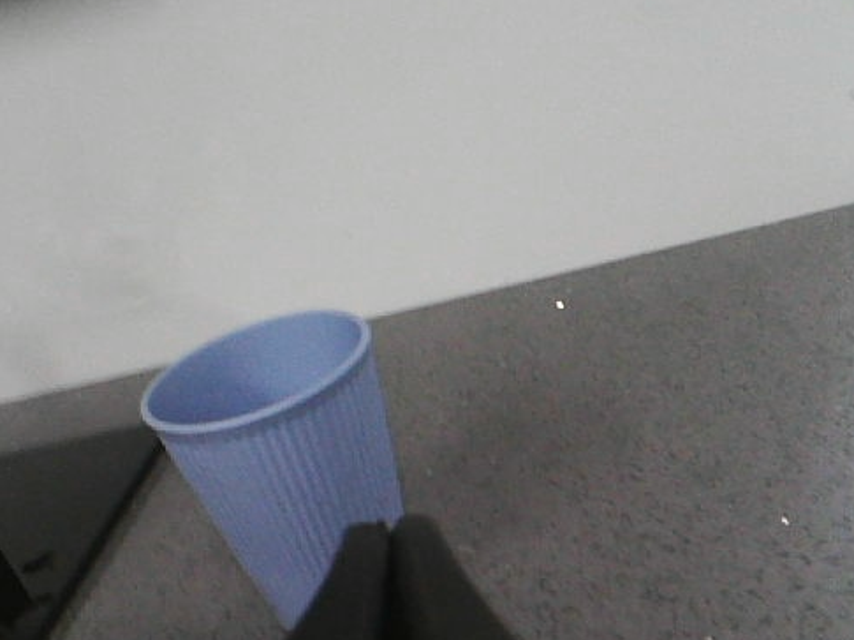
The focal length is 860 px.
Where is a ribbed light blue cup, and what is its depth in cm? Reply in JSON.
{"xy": [268, 418], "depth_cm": 26.2}
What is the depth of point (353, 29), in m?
0.521
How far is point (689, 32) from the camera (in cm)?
50.4
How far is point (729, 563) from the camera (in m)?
0.301
